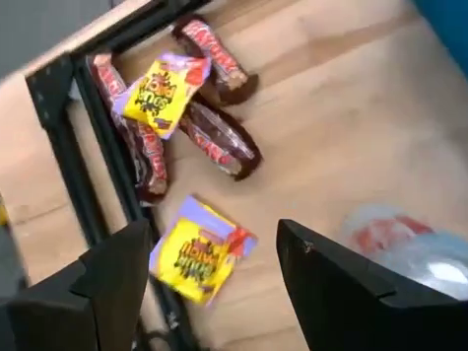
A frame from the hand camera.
- Tap the yellow packet at pixel column 152, row 103 on its right side, camera view. Does the yellow packet at pixel column 152, row 103 end up closer or farther, relative to the brown candy bar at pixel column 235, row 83?
- Farther.
- If the brown candy bar and the yellow packet at pixel column 152, row 103 traded places, would the brown candy bar end up to the right or left of the yellow packet at pixel column 152, row 103?
- Left.
